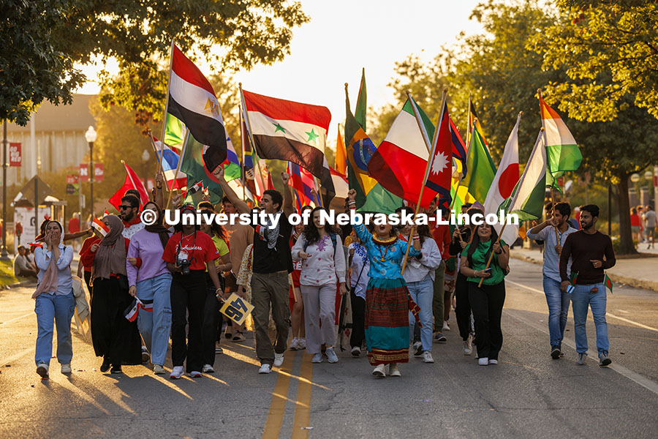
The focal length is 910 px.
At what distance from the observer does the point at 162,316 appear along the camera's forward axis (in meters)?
9.80

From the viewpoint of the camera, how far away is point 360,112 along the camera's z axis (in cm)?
1423

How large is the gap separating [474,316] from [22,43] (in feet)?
21.6

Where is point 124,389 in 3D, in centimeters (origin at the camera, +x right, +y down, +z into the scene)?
(-201, 167, 894)

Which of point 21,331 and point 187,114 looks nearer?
point 187,114

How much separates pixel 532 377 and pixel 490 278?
1.56 metres

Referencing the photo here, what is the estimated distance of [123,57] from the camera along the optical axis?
20500 mm

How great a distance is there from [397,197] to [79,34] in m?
9.16

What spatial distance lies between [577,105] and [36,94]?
15510 millimetres

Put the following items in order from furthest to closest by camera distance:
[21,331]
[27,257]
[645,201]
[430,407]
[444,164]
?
1. [645,201]
2. [27,257]
3. [21,331]
4. [444,164]
5. [430,407]

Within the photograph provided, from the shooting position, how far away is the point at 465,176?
1433 cm

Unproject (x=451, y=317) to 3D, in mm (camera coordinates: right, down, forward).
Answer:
(2197, 1751, 16328)

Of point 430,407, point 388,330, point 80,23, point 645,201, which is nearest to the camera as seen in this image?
point 430,407

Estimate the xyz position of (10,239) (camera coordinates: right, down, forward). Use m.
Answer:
(-15.75, 0.99, 45.03)

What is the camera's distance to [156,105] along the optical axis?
2347cm

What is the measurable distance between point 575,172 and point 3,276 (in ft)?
68.8

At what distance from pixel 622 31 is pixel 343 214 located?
38.2ft

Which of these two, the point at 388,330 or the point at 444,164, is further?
the point at 444,164

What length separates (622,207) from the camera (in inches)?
1361

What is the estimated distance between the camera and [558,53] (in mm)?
22562

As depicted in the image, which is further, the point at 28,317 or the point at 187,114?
the point at 28,317

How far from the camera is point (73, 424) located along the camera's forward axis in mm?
7281

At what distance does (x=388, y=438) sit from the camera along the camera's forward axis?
6.67 metres
